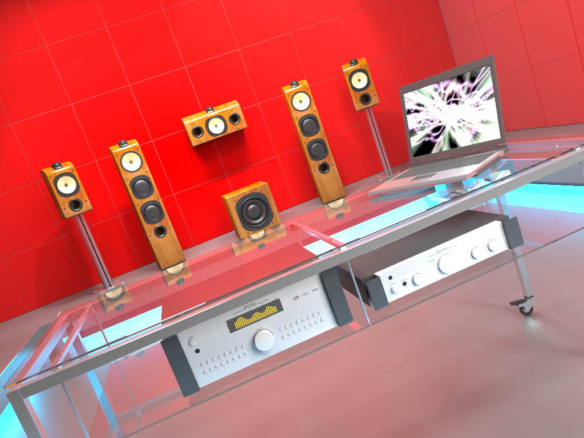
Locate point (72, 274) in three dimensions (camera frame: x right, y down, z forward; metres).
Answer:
(-1.89, 0.47, 4.36)

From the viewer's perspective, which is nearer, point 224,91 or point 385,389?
point 385,389

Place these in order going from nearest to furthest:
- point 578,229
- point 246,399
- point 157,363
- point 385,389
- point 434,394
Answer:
point 578,229 → point 157,363 → point 434,394 → point 385,389 → point 246,399

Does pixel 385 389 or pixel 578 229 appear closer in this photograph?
pixel 578 229

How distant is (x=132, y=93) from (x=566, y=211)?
342 centimetres

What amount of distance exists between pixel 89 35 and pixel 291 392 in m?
3.54

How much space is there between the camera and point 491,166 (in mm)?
1396

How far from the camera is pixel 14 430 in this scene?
2.61 m

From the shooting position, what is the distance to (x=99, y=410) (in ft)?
4.19

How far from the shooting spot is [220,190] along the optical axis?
458cm

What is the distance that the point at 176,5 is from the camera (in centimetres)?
433

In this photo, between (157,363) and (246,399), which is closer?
(157,363)

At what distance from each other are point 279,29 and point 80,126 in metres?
1.93

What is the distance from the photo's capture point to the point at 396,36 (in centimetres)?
482

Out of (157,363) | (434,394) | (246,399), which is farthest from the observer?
(246,399)

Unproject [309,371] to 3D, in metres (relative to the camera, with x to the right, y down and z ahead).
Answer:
(0.07, 0.64, 2.12)

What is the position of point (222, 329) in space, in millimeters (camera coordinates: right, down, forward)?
(-159, 255, 1161)

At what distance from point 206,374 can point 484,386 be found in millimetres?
950

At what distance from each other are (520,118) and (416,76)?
1.06 metres

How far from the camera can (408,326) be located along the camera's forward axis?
7.20ft

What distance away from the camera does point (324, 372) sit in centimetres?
206

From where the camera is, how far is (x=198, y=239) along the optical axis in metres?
4.57

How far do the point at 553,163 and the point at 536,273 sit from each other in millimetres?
1141
